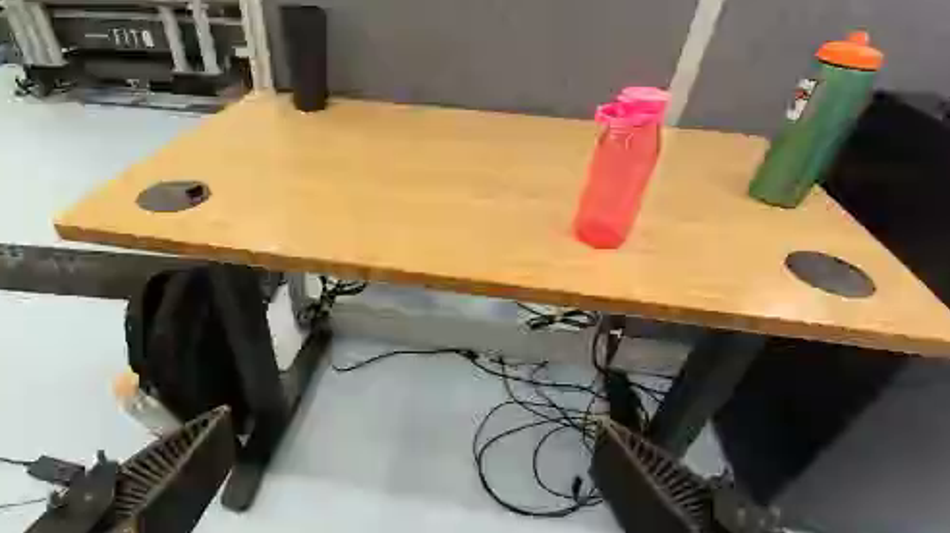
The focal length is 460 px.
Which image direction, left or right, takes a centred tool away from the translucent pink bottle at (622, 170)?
left

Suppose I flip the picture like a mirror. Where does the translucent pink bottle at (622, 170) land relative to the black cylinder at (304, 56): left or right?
left

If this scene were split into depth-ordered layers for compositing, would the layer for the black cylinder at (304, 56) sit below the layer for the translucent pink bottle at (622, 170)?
yes

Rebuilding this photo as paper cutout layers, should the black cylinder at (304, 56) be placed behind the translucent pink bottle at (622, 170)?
yes

